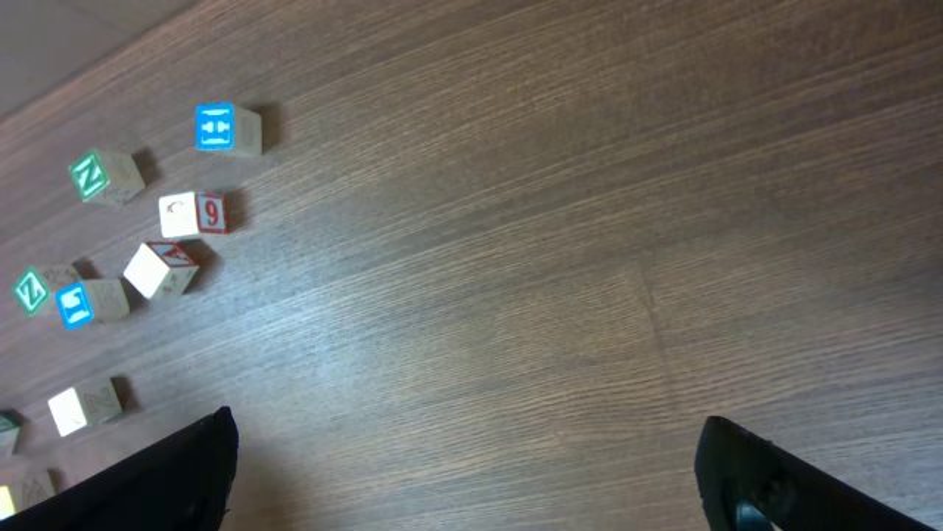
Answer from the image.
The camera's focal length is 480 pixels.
remaining gripper advance to the pale wooden cube near x=106, y=176 in mm? Answer: 266 mm
remaining gripper advance to the white cube near x=162, y=267 in mm? Answer: 229 mm
remaining gripper advance to the top cube near x=227, y=123 in mm? Answer: 255 mm
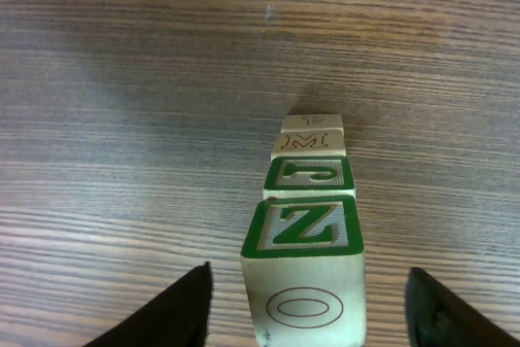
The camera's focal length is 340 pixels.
remaining gripper advance to the top cube near x=310, y=122 in mm? Answer: 93 mm
